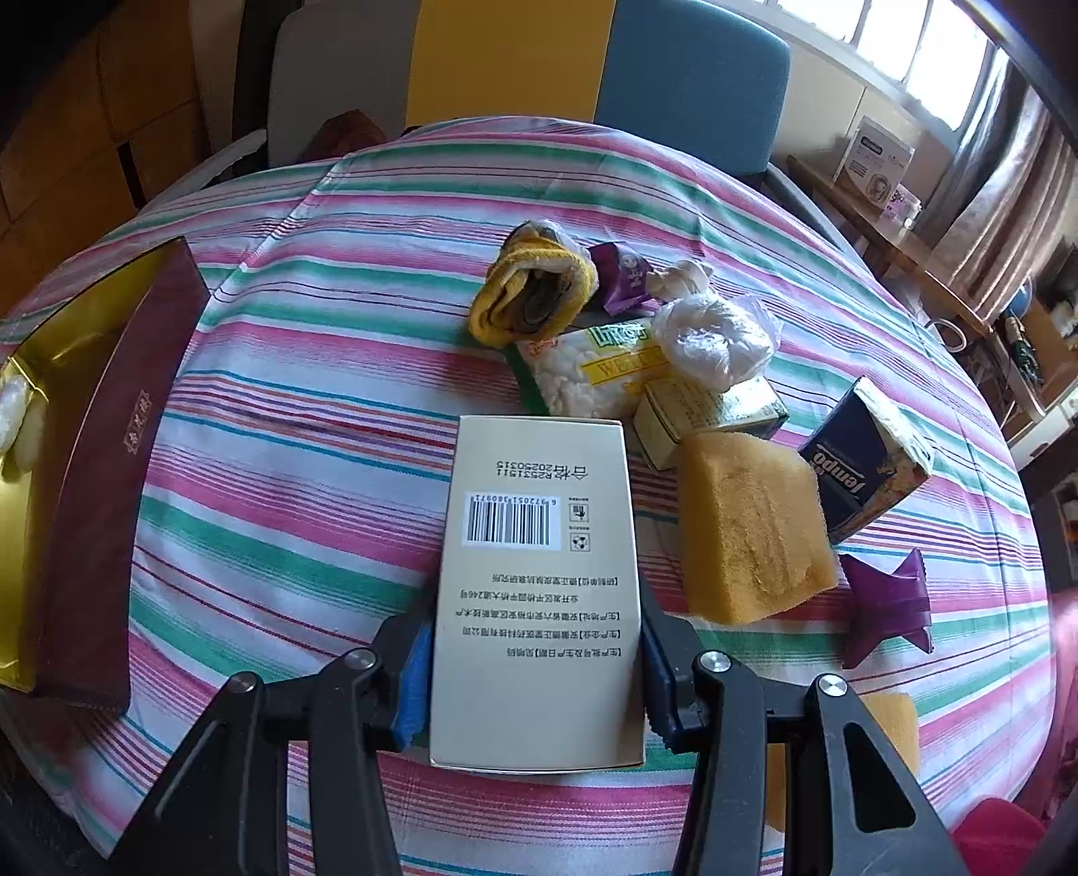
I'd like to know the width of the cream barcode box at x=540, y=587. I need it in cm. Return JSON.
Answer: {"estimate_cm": 5.0}
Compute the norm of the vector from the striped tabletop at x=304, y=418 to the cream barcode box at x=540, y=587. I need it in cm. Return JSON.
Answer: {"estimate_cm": 14.0}
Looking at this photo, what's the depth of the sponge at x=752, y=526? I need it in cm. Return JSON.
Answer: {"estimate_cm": 13.2}
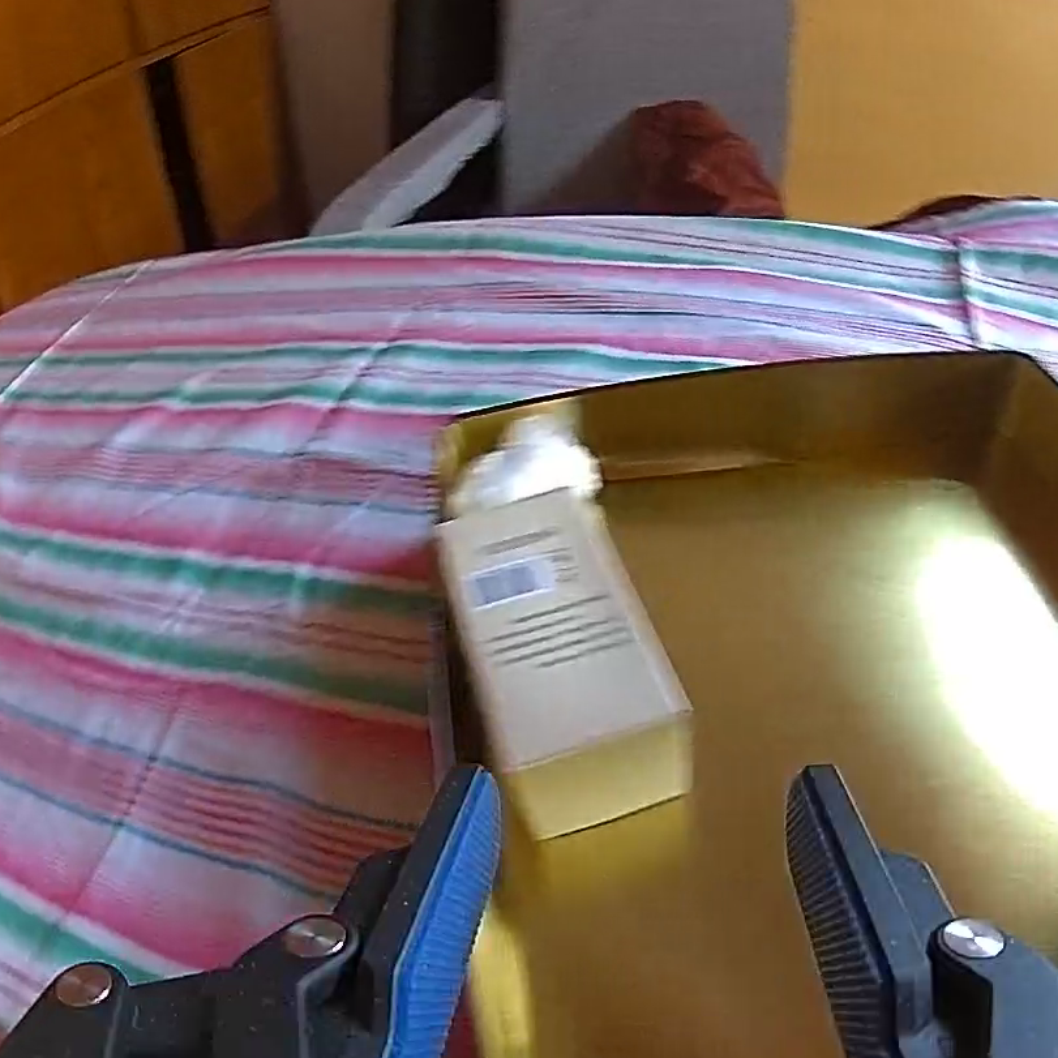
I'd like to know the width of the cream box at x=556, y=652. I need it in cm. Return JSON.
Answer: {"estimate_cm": 5.3}
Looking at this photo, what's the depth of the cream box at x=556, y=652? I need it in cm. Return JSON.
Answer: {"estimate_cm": 22.7}
